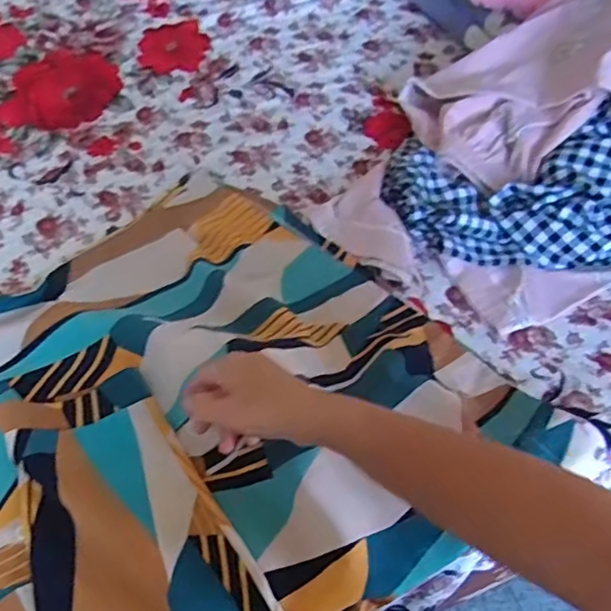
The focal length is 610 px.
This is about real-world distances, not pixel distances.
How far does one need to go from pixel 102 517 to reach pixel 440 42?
81.7cm

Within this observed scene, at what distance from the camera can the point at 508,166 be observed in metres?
0.725

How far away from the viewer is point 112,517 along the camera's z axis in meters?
0.455

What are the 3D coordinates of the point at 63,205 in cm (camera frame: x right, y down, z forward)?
(-27.4, -10.9, 69.3)

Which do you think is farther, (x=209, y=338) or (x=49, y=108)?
(x=49, y=108)

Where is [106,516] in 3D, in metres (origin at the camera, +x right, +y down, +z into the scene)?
(-0.159, 0.168, 0.455)

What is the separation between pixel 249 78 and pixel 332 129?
5.85 inches

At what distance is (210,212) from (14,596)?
0.435 metres

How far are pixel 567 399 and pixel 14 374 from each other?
20.19 inches

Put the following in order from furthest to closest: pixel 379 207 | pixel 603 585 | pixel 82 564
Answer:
pixel 379 207, pixel 82 564, pixel 603 585

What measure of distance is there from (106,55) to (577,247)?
661 mm

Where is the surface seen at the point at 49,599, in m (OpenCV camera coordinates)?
(-0.192, 0.220, 0.411)

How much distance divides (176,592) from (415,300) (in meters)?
0.370

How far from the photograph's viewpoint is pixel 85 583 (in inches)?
16.51

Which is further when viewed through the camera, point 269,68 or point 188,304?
point 269,68

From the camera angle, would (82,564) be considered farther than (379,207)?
No

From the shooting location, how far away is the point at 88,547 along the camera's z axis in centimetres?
43.7

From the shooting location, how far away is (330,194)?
0.748m

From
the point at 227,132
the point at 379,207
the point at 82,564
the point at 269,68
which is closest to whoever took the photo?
the point at 82,564

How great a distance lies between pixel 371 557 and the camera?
45.4 centimetres

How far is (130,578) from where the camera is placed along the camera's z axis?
1.382ft

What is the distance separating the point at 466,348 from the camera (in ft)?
2.002

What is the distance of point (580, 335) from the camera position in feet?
2.075
